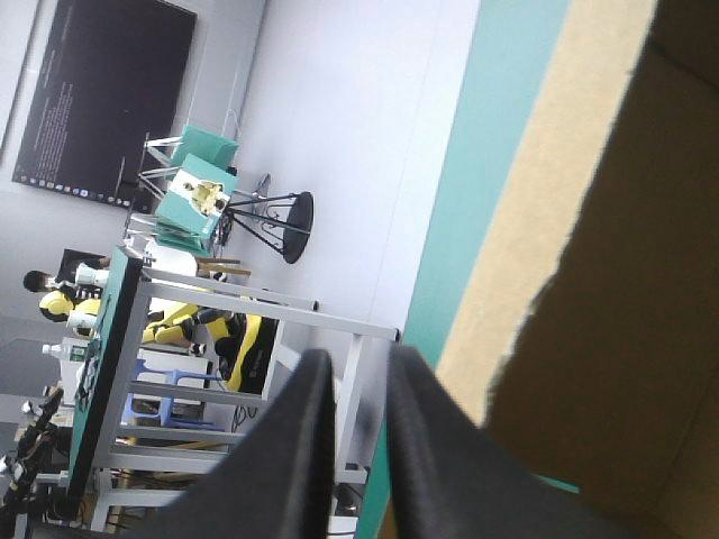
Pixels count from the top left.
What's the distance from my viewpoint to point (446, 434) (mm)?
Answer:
around 82 mm
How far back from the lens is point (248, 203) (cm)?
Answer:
around 376.9 cm
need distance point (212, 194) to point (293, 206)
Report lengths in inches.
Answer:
around 23.0 in
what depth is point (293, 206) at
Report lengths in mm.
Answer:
around 3512 mm
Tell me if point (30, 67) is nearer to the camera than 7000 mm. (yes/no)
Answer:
yes
